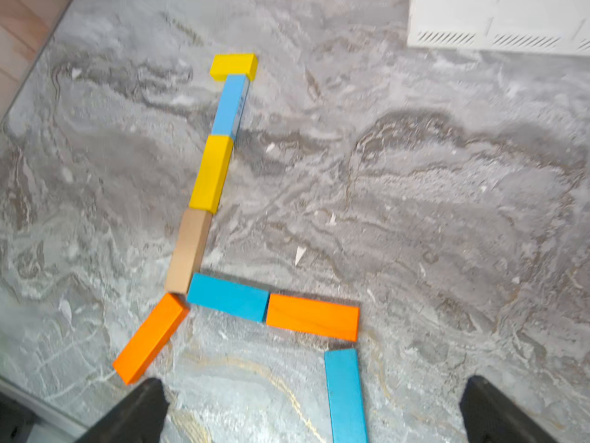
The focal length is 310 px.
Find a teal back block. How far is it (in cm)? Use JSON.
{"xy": [228, 297], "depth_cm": 32.8}
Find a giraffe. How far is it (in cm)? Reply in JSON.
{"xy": [189, 252], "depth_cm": 35.2}
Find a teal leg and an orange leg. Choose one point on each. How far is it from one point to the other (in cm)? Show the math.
Teal leg: pixel (347, 412), depth ≈ 27.1 cm
Orange leg: pixel (150, 338), depth ≈ 33.3 cm
Offset in the image plane ≈ 20.8 cm
Depth offset = 33.3 − 27.1 = 6.2 cm
Total distance = √(offset in the image plane² + depth offset²) = √(20.8² + 6.2²) = 21.7 cm
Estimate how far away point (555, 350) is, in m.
0.263
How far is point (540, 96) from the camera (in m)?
0.332
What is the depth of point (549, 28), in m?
0.312
